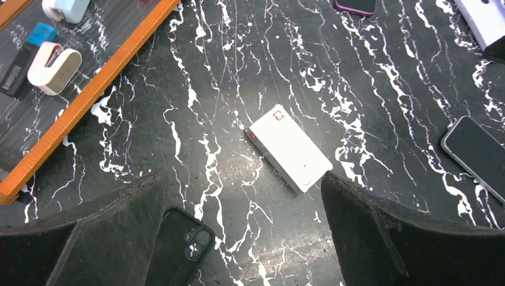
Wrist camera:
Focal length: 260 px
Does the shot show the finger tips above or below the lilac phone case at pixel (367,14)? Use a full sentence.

The finger tips appear below the lilac phone case at pixel (367,14) in the shot.

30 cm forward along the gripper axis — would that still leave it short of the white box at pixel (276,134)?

nope

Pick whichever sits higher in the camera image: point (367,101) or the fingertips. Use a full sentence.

Point (367,101) is higher in the camera image.

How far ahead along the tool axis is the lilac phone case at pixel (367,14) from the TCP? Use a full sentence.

To be level with the lilac phone case at pixel (367,14), the gripper must still advance 14.4 in.

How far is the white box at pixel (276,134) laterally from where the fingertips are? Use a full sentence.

Seen from the wrist camera, the white box at pixel (276,134) is offset from the fingertips by 1.5 in right.

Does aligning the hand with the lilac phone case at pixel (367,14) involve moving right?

yep

